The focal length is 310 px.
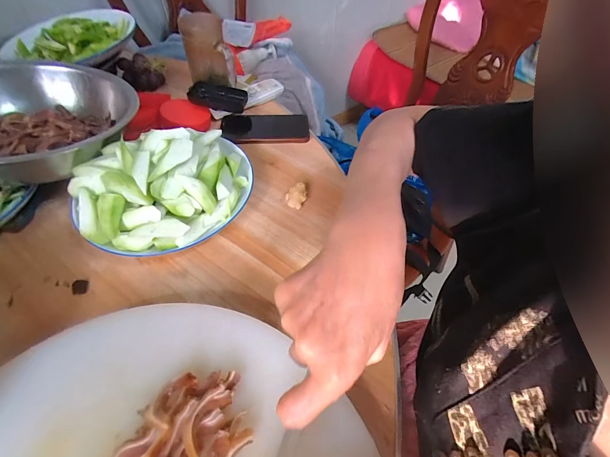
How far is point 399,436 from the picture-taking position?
0.294 meters

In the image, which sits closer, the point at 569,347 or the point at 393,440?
the point at 569,347

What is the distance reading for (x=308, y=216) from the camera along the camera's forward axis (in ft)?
1.481

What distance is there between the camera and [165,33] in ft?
3.100

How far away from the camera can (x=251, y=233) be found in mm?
430

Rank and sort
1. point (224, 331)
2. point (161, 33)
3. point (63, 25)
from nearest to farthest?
point (224, 331)
point (63, 25)
point (161, 33)

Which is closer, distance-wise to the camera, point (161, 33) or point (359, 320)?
point (359, 320)

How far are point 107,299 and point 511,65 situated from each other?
90.3cm

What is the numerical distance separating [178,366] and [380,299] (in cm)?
21.5

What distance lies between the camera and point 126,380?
11.21 inches

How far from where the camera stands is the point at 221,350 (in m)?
0.305

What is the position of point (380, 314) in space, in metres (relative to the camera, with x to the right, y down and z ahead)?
(0.049, 0.056, 0.198)

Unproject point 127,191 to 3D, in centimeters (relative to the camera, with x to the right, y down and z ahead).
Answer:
(-21.8, -4.5, 37.4)

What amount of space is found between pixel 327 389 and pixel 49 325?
343mm

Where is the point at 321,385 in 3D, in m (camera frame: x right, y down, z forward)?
(0.010, 0.098, 0.190)

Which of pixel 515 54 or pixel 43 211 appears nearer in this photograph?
pixel 43 211

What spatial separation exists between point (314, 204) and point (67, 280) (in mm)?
339

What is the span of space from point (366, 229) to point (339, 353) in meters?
0.087

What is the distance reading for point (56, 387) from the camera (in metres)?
0.275

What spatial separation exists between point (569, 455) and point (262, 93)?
0.637 metres

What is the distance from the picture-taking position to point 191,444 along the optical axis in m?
0.245

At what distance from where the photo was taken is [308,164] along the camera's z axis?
52.2 cm

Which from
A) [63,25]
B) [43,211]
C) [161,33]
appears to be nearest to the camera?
[43,211]
